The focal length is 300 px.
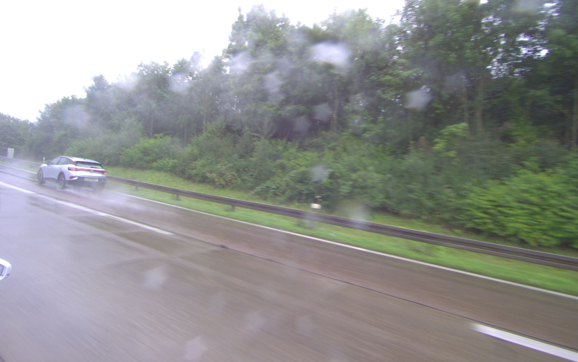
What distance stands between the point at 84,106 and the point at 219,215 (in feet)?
119

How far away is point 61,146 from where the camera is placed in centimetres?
4084

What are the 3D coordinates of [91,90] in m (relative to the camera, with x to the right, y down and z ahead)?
(-24.79, -11.82, 37.00)

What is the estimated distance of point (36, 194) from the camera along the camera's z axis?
12.1 metres

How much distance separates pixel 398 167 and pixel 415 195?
251 cm

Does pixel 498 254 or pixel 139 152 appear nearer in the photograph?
pixel 498 254

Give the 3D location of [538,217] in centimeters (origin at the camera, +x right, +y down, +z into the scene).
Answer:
(927, 101, 1110)

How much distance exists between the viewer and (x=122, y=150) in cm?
2861

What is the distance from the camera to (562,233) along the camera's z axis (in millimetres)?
10832

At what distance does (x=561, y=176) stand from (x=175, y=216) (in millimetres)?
14867

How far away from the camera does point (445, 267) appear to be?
7994 mm

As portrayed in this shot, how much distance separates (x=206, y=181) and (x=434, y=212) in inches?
582

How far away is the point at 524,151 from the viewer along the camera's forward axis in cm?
1422

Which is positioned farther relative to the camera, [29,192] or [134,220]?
[29,192]

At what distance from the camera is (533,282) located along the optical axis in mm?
7073

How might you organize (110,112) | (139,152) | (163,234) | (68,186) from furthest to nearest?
(110,112) > (139,152) > (68,186) > (163,234)

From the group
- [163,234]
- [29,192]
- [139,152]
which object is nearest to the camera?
[163,234]

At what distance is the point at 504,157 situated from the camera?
14007 millimetres

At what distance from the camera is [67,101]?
39.7 metres

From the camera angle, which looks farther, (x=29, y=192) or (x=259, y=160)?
(x=259, y=160)

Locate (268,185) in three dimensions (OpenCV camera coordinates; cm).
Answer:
(-131, -19, 1795)

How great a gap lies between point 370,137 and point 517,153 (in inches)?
352

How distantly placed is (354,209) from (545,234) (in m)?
7.48
